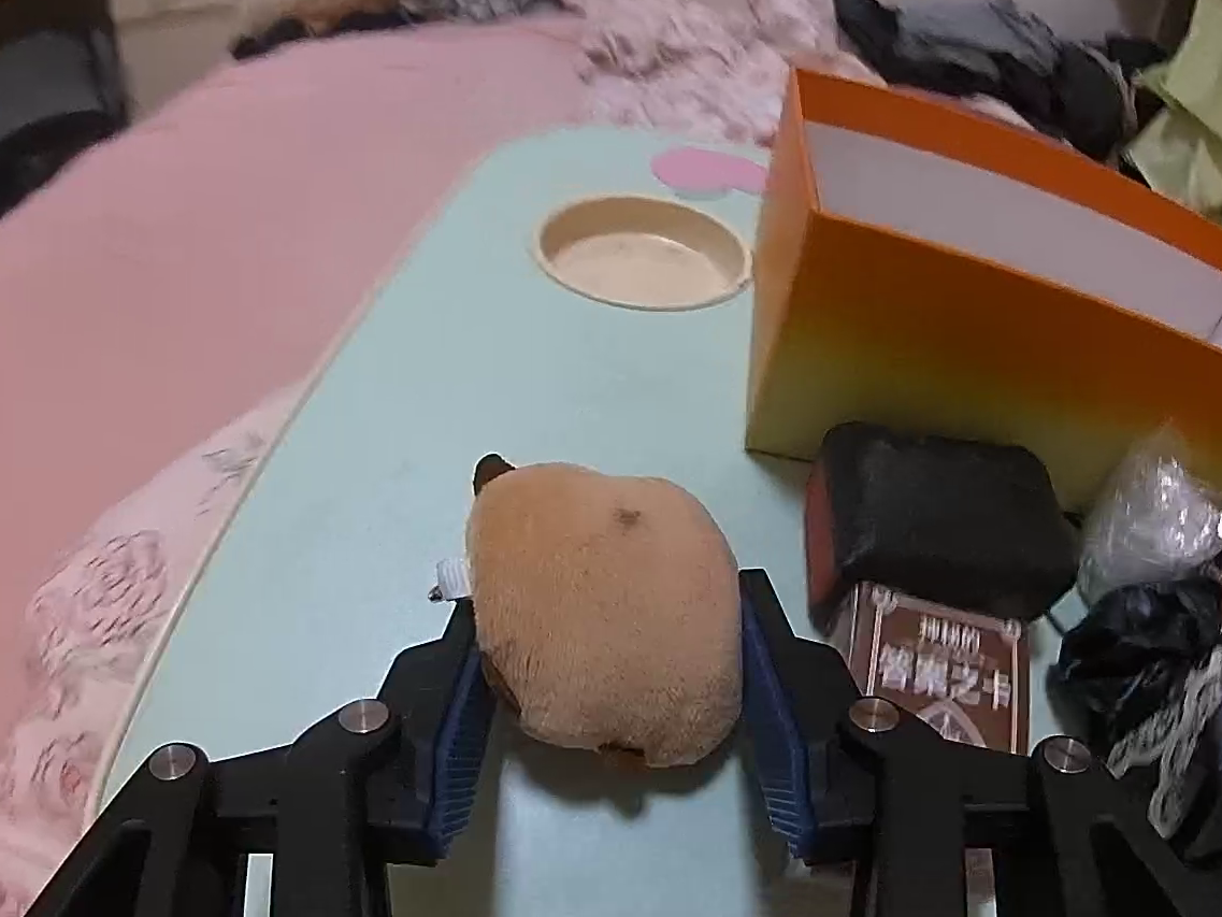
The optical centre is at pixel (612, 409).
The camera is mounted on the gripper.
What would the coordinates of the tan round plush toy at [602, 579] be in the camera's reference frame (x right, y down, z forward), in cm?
-0.2, 2.3, 9.7
